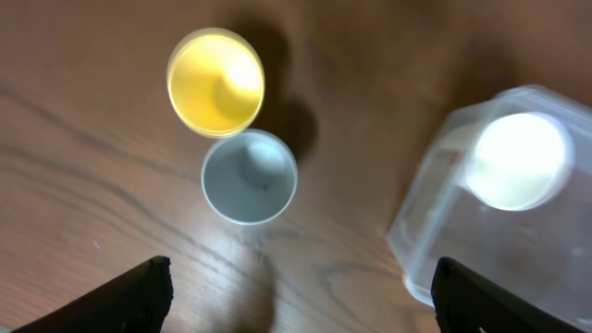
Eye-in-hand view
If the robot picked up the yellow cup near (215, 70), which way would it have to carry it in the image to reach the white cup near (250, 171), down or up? Down
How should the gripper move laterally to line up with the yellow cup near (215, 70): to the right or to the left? Left
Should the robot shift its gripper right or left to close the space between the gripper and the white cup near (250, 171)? Left
